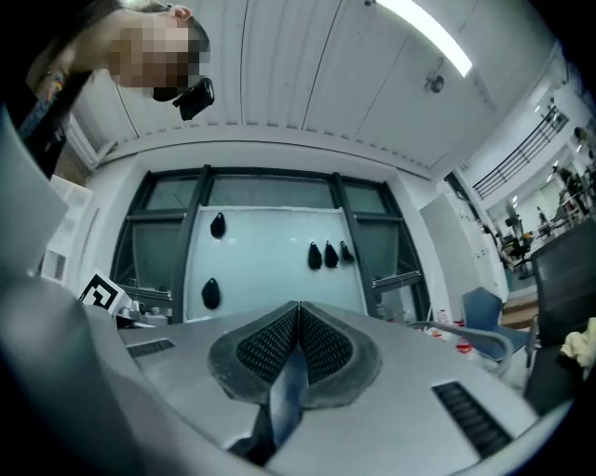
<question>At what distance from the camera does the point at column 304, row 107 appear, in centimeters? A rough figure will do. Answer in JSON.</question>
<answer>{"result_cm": 128}</answer>
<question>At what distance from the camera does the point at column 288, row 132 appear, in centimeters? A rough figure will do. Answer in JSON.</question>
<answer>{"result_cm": 151}</answer>
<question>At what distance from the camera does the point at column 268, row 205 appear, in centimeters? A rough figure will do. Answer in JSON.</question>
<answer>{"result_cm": 158}</answer>
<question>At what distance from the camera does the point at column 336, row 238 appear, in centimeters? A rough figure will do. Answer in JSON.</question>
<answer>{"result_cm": 150}</answer>
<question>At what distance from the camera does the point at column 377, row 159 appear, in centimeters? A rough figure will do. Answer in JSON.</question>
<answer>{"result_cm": 176}</answer>
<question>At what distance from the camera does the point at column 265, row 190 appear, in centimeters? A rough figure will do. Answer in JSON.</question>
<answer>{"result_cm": 168}</answer>
